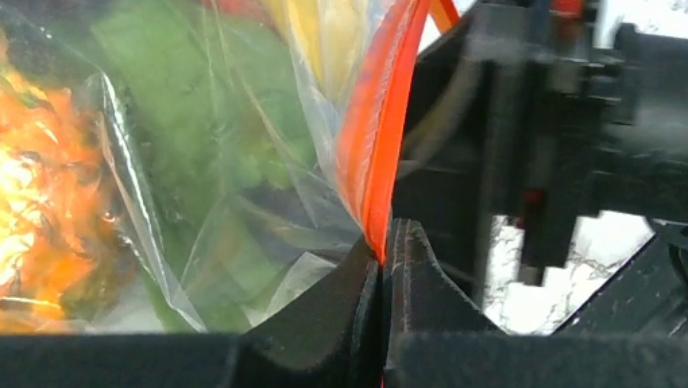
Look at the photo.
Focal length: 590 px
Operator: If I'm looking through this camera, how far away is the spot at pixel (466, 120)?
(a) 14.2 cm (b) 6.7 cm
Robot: (a)
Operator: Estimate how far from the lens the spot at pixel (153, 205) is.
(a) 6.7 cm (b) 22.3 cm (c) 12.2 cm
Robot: (b)
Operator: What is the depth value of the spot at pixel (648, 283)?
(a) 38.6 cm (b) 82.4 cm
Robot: (a)
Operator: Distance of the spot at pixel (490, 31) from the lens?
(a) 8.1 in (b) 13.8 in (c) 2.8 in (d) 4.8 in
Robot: (d)
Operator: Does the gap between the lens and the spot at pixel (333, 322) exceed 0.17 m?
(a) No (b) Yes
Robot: (a)
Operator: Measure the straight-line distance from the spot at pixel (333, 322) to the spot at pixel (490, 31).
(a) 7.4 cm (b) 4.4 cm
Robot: (a)
